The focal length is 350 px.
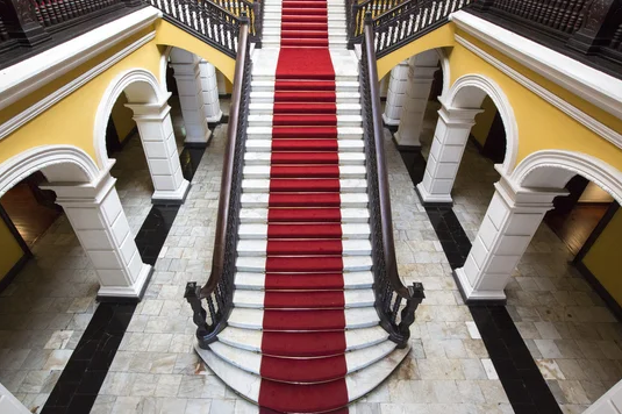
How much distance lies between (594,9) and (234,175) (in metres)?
4.61

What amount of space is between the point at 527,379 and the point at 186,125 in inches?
361

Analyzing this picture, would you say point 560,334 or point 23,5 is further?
point 560,334

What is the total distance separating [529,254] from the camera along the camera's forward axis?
683 centimetres

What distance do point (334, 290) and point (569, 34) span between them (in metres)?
4.27

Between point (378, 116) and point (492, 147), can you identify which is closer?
point (378, 116)

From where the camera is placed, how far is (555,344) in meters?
5.29

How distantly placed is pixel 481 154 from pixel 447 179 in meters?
3.01

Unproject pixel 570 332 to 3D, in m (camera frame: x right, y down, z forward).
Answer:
(3.96, 1.91, 5.48)

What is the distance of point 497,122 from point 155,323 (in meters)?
9.18

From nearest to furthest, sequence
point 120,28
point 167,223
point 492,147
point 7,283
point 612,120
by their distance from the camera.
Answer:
point 612,120, point 120,28, point 7,283, point 167,223, point 492,147

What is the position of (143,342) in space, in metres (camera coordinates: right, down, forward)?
(-2.45, 1.98, 5.07)

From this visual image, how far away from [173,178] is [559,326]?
7.55m

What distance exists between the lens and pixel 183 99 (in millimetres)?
9085

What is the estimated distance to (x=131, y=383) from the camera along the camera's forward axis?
4593mm

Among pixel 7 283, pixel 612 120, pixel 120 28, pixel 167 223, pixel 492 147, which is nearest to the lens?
pixel 612 120

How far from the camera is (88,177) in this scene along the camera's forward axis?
4.39 metres

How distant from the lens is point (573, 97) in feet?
11.9

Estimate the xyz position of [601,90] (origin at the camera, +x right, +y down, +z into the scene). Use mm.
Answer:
(2520, -1014, 3129)

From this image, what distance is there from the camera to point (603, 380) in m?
4.88

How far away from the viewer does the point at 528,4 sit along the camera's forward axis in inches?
195

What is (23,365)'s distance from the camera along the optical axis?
15.5 ft

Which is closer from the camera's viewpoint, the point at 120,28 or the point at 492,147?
the point at 120,28
